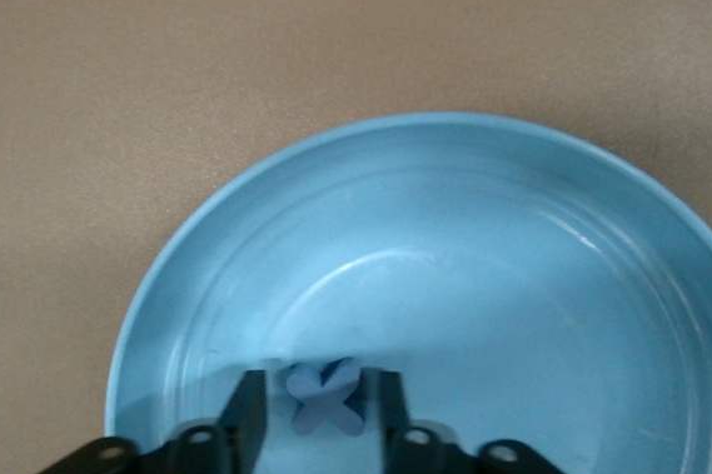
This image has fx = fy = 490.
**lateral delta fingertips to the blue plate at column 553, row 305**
Measured left/right from the fingertips, the blue plate at column 553, row 305 sits 7.6 centimetres to the right.

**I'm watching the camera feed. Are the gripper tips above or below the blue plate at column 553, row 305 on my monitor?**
The gripper tips appear below the blue plate at column 553, row 305 in the picture.

